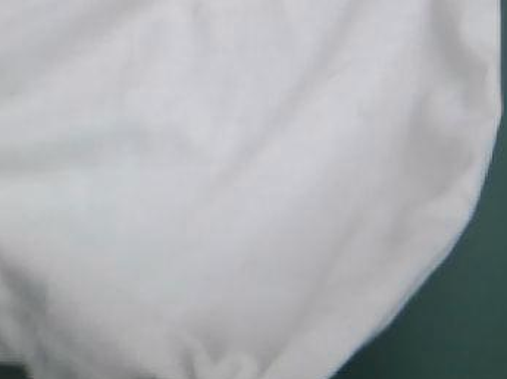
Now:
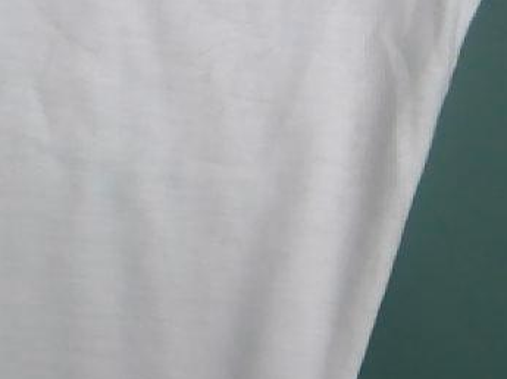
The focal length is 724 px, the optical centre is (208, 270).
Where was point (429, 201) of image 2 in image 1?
out of view
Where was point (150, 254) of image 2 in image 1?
out of view
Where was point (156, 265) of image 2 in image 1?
out of view
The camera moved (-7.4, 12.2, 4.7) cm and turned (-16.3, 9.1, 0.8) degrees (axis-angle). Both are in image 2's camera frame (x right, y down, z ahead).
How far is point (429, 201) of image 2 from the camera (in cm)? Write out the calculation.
In image 1: out of view, so can't triangulate
Estimated depth: about 20.2 cm
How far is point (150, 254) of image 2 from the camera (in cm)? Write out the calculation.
In image 1: out of view, so can't triangulate
Estimated depth: about 20.3 cm
